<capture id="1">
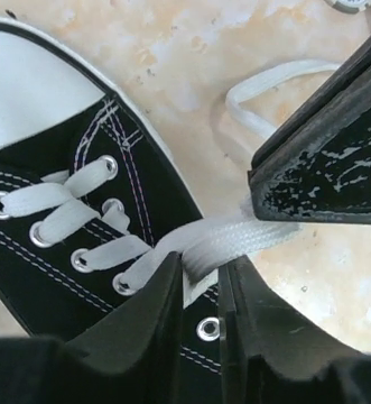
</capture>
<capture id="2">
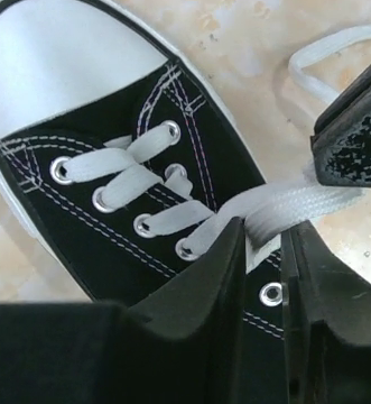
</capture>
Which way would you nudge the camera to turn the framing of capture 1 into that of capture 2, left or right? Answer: left
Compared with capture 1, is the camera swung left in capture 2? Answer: yes
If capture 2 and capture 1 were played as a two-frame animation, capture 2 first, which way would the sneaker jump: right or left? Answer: left
